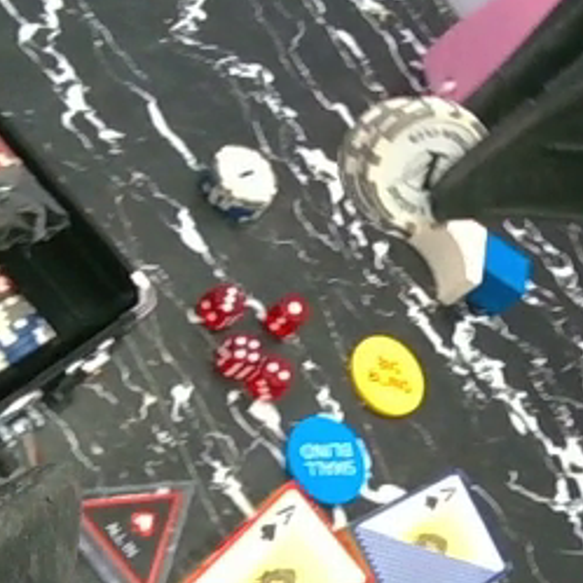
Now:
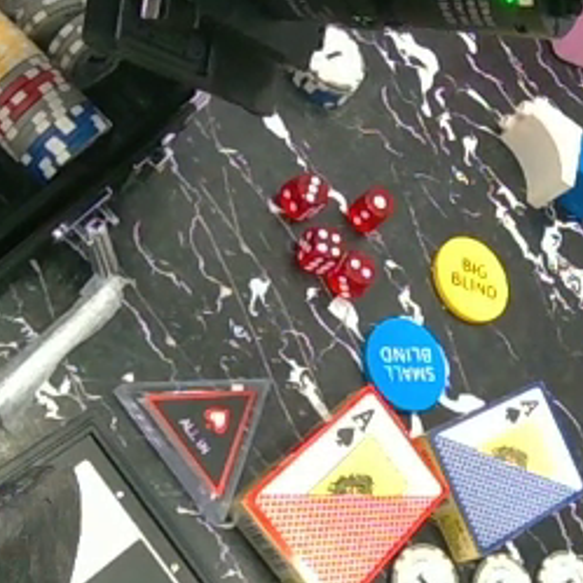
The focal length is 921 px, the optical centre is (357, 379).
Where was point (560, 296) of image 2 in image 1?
[474, 386]
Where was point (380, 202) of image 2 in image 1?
[296, 308]
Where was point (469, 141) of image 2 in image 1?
[380, 246]
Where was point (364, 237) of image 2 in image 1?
[281, 341]
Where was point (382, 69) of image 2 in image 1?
[294, 184]
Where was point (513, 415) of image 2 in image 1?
[433, 502]
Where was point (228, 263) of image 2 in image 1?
[151, 373]
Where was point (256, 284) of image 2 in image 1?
[179, 391]
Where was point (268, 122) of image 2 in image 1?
[185, 238]
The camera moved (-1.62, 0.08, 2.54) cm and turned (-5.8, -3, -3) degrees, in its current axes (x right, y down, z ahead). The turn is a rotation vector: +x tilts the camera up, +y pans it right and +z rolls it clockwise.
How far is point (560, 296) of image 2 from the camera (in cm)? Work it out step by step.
In image 1: (474, 386)
Lens distortion: small
Without the rotation = (474, 386) rotated by (5.8, 3, 3) degrees = (526, 300)
Parallax in x = 526 − 560 = -34 px
Pixels from centre = 526 − 357 = 169 px
Depth = (focal length × move right − pixels from centre × move ahead) / parallax = (921 × (-1.62) − 169 × 2.54) / (-34) = (-1492.02 − 429.26) / (-34) = -1921.28 / (-34) = 56.5 cm
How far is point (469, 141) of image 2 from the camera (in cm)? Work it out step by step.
In image 1: (380, 246)
Lens distortion: small
Without the rotation = (380, 246) rotated by (5.8, 3, 3) degrees = (439, 151)
Parallax in x = 439 − 469 = -30 px
Pixels from centre = 439 − 357 = 82 px
Depth = (focal length × move right − pixels from centre × move ahead) / parallax = (921 × (-1.62) − 82 × 2.54) / (-30) = (-1492.02 − 208.28) / (-30) = -1700.3 / (-30) = 56.7 cm
